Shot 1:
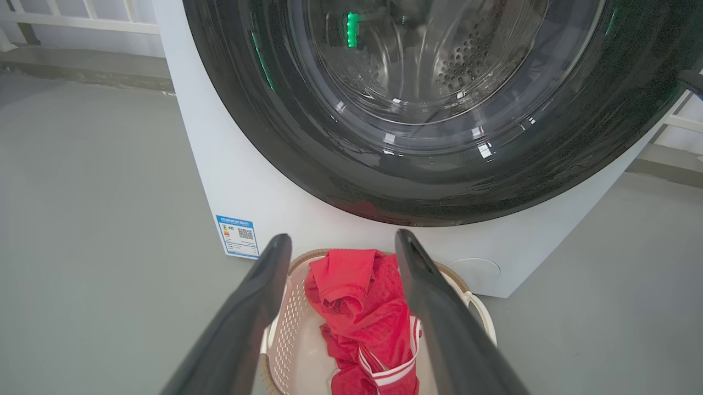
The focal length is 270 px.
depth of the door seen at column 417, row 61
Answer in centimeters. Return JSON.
{"result_cm": 29}
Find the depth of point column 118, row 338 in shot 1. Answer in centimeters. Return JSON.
{"result_cm": 40}
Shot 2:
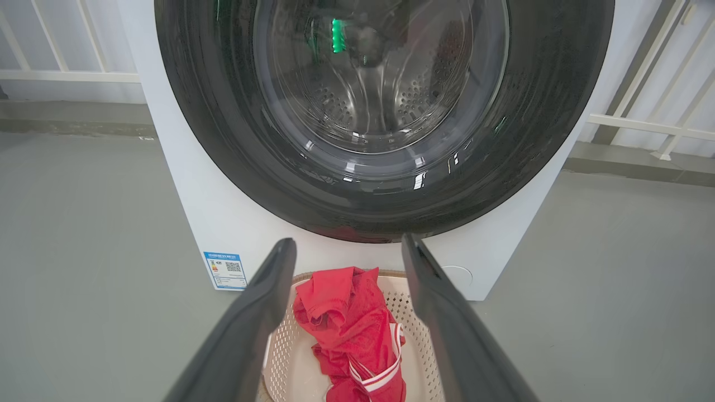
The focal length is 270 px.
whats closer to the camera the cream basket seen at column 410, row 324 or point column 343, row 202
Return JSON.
{"result": "point column 343, row 202"}
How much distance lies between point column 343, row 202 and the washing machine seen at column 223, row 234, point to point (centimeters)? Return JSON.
{"result_cm": 22}
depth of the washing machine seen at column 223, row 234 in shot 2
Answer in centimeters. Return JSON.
{"result_cm": 45}
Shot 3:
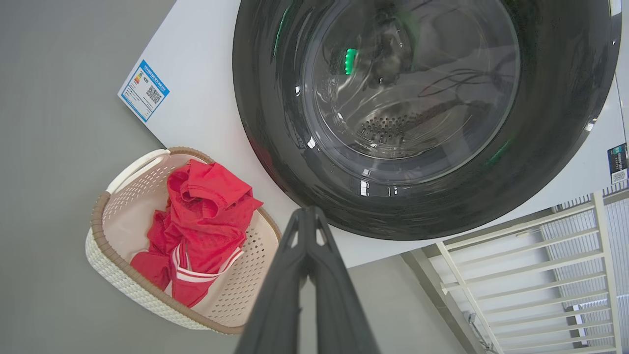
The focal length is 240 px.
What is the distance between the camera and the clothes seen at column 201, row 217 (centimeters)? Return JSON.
{"result_cm": 34}
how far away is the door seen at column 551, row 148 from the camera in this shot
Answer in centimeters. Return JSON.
{"result_cm": 29}
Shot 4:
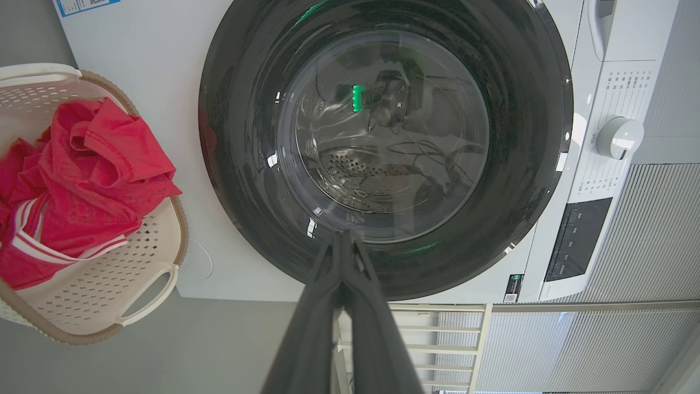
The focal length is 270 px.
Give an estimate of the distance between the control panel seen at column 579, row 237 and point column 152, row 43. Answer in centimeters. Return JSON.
{"result_cm": 66}
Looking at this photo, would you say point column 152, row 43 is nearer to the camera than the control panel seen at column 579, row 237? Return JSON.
{"result": true}
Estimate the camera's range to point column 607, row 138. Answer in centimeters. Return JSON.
{"result_cm": 32}
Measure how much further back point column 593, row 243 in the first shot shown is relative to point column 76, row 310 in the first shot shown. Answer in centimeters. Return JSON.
{"result_cm": 26}
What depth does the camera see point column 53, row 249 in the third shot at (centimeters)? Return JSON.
{"result_cm": 30}
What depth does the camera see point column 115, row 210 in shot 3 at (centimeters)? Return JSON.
{"result_cm": 34}
